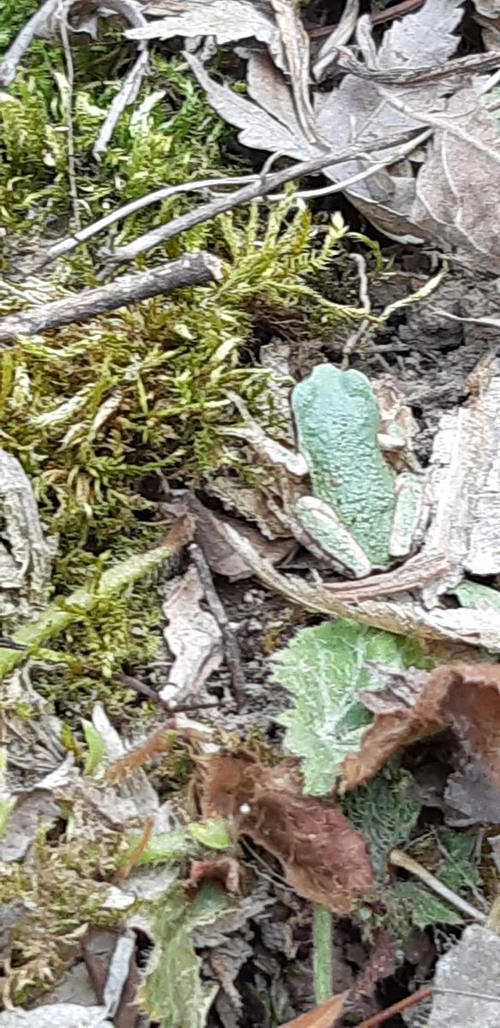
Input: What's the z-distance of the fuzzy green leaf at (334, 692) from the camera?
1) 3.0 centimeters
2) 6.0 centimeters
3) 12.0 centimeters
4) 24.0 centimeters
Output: 4
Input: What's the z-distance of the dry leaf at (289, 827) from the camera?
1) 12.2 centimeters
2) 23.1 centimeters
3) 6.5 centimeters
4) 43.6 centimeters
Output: 2
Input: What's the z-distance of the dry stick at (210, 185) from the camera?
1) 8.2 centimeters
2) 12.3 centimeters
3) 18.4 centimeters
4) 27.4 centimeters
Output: 4
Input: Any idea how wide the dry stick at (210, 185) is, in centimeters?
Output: 0.3 centimeters
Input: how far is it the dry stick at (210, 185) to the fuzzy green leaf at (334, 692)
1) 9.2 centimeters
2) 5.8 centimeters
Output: 1
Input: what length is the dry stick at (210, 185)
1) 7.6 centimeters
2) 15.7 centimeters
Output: 1
